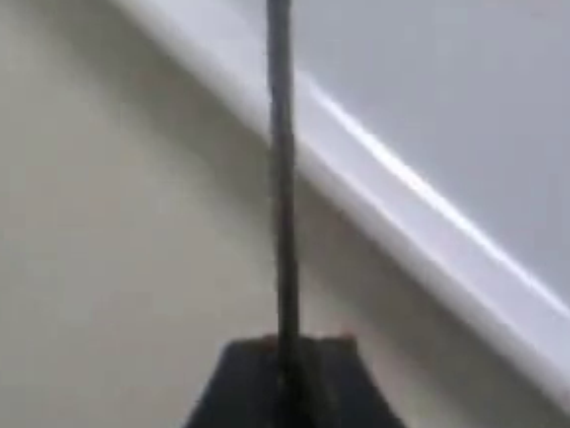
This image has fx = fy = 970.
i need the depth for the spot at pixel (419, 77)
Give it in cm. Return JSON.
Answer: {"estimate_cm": 22.2}
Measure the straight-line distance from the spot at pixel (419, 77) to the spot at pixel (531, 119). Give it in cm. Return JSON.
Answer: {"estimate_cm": 2.7}
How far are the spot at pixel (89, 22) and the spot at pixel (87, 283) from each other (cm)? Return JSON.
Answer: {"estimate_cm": 6.2}
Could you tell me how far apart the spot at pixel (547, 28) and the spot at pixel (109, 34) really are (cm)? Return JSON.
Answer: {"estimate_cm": 10.2}
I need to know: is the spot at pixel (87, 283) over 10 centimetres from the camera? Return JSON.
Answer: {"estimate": true}
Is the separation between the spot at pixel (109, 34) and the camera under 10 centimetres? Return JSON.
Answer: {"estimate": false}
